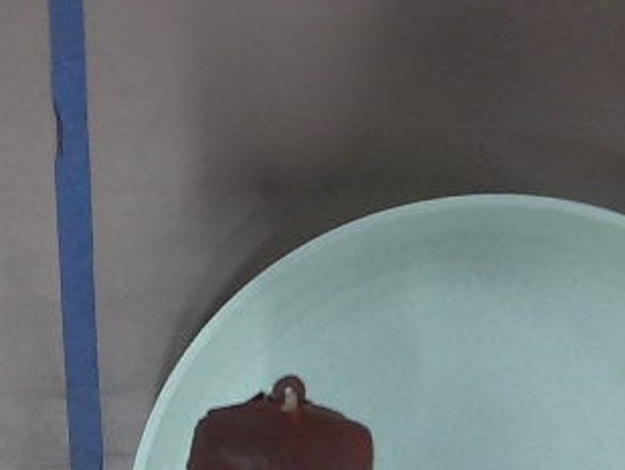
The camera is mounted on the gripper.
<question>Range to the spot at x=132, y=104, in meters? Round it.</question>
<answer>0.27 meters</answer>
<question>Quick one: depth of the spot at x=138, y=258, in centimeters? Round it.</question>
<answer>27 centimeters</answer>
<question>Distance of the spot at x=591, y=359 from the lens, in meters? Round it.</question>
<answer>0.29 meters</answer>
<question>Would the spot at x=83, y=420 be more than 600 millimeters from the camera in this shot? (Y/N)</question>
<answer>N</answer>
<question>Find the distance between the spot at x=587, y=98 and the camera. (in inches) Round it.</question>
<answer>11 inches</answer>
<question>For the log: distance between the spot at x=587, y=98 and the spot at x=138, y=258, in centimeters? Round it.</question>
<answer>14 centimeters</answer>
